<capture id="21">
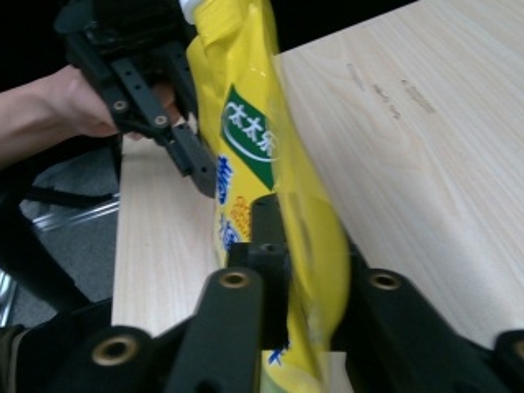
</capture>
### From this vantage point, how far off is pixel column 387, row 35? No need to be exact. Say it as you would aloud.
thirty-seven centimetres

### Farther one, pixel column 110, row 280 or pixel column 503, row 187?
pixel column 110, row 280

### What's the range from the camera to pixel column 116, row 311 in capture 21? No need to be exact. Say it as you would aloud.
twenty-seven centimetres

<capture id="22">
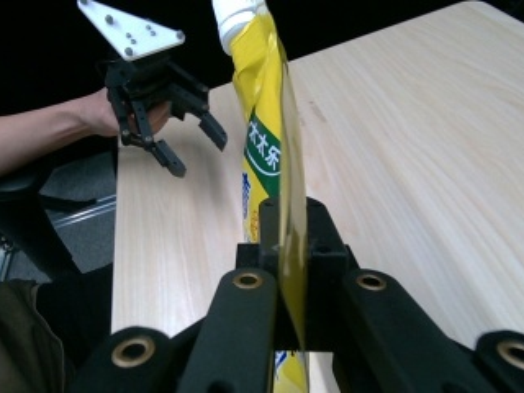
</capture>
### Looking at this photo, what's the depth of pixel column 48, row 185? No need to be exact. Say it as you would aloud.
one hundred fifty-two centimetres

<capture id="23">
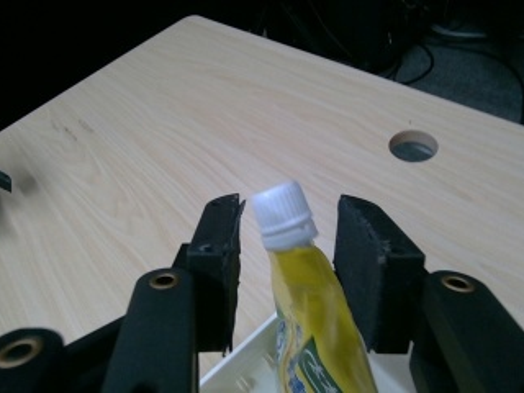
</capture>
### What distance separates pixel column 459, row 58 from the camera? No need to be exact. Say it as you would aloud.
one hundred forty-seven centimetres

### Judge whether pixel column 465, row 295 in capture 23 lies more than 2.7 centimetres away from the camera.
yep

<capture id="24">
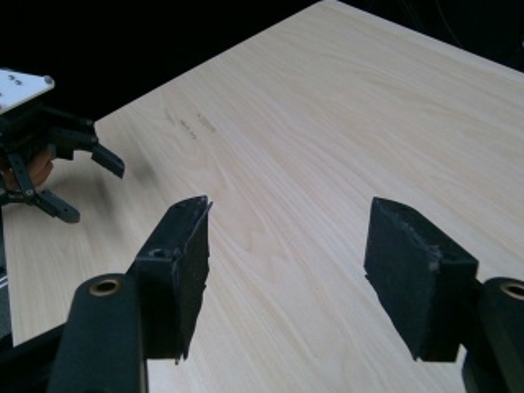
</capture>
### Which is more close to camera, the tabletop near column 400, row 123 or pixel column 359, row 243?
pixel column 359, row 243

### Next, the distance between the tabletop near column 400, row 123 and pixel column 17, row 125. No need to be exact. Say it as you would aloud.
forty centimetres

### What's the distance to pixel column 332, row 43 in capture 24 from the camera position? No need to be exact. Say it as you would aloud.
fifty-two centimetres

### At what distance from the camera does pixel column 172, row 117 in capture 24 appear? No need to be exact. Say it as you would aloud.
fifty centimetres

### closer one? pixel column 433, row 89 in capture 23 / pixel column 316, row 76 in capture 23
pixel column 316, row 76 in capture 23

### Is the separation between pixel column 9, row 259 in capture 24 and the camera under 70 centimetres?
yep

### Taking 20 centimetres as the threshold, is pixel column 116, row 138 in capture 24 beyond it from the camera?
yep

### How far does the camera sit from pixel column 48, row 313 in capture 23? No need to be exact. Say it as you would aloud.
thirty-five centimetres

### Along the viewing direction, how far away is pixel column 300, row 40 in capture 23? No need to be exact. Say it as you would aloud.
one hundred fifty-two centimetres

